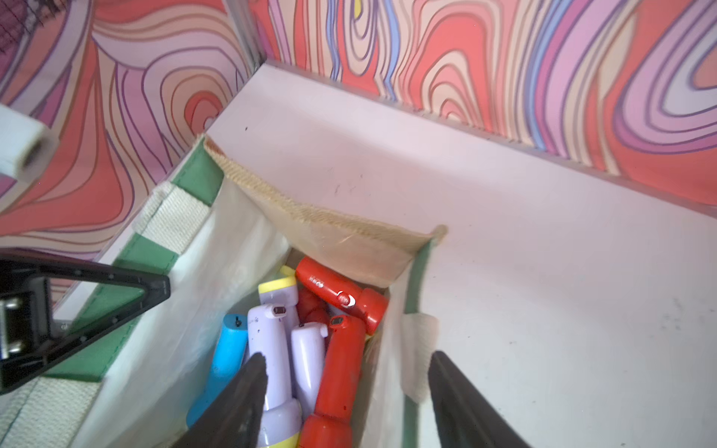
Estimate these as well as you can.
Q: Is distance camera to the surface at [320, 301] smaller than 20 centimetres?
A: no
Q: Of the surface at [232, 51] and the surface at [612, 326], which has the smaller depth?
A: surface at [612, 326]
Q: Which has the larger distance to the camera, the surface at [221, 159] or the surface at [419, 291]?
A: surface at [221, 159]
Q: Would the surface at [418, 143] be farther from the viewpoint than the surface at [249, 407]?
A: yes
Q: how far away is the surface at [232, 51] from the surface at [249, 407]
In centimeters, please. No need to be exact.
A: 69
